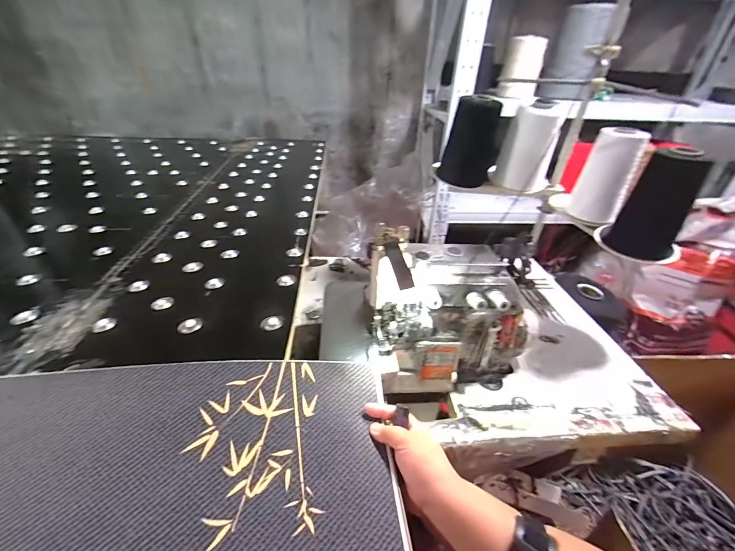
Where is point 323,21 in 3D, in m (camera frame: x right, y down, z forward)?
(-0.189, -1.089, 1.396)

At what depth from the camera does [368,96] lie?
160.2cm

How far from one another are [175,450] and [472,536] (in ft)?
1.03

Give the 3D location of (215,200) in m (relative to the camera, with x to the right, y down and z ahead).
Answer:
(-0.411, -0.203, 0.883)

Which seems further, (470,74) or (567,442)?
(470,74)

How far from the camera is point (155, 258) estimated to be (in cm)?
64.5

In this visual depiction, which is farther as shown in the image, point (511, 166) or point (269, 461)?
point (511, 166)

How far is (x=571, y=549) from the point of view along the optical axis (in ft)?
1.02

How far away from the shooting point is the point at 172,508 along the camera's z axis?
0.32 meters

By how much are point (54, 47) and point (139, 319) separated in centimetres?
160.3

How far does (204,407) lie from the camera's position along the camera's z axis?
38.4 centimetres

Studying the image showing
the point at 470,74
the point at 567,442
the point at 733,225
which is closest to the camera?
the point at 567,442

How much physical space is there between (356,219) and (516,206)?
0.84 m

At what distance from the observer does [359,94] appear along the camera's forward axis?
1594 millimetres

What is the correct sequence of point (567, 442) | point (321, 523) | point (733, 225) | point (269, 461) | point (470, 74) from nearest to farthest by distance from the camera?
1. point (321, 523)
2. point (269, 461)
3. point (567, 442)
4. point (470, 74)
5. point (733, 225)

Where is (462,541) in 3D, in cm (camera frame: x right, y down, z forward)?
(9.0, 25.2, 30.8)

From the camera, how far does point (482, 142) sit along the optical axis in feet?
2.14

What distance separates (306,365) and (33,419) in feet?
0.99

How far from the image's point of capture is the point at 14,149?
1187 mm

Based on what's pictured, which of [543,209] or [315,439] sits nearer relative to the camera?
[315,439]

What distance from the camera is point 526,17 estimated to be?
4.619 ft

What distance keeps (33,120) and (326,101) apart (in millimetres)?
1317

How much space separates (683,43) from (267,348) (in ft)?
7.13
